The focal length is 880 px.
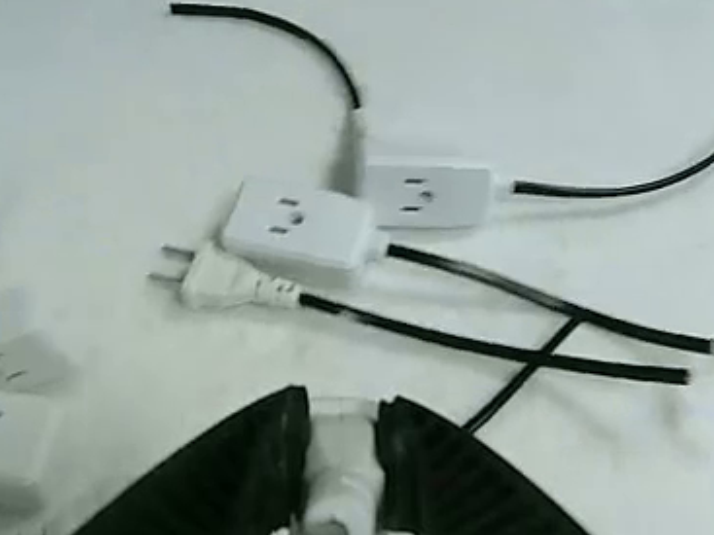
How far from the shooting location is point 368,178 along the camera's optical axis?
1.020ft

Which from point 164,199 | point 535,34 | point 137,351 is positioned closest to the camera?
point 137,351

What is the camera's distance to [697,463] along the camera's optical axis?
27.6 centimetres

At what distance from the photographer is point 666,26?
1.334 feet

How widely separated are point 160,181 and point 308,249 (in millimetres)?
83

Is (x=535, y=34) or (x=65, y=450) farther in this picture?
(x=535, y=34)

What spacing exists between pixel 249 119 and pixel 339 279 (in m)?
0.101

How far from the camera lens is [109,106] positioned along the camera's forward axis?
1.222 feet

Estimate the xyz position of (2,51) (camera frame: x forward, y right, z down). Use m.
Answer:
(0.395, -0.157, -0.096)

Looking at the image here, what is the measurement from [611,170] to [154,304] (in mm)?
185

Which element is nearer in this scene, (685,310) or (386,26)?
(685,310)

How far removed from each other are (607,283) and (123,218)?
0.595 feet

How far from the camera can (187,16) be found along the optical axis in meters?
0.409

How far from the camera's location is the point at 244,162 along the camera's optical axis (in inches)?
13.89

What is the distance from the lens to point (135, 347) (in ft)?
0.986

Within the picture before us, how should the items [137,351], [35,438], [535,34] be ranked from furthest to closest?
[535,34] > [137,351] > [35,438]

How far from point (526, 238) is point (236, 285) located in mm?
111

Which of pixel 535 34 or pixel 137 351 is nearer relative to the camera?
pixel 137 351

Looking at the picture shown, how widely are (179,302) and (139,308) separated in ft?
0.047

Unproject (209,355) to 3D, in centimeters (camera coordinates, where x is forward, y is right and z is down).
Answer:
(29.8, -5.0, 3.0)

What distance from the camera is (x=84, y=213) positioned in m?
0.337

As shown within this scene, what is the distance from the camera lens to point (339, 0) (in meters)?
0.417

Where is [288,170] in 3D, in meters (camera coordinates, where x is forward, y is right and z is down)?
(0.350, -0.027, -0.039)
